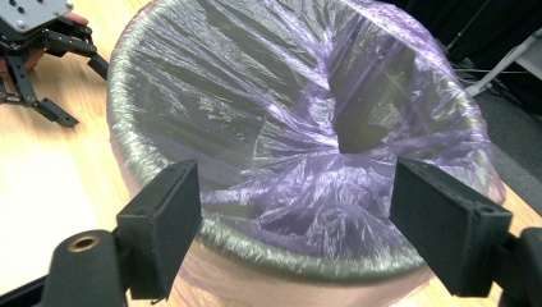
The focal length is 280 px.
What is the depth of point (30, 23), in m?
0.27
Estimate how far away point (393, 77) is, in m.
0.22
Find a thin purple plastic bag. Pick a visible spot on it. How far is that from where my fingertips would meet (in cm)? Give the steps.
Where the fingertips would meet: at (292, 169), depth ~ 11.2 cm
Thin purple plastic bag: at (294, 91), depth ~ 20.0 cm
Ahead = object depth - fingertip depth = 20.0 - 11.2 = 8.8 cm
Right of the fingertips ~ 0.9 cm
Down from the fingertips ~ -5.1 cm
Distance = sqrt(ahead**2 + right**2 + down**2) = sqrt(8.8**2 + 0.9**2 + (-5.1)**2) = 10.2 cm
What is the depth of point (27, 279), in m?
0.24
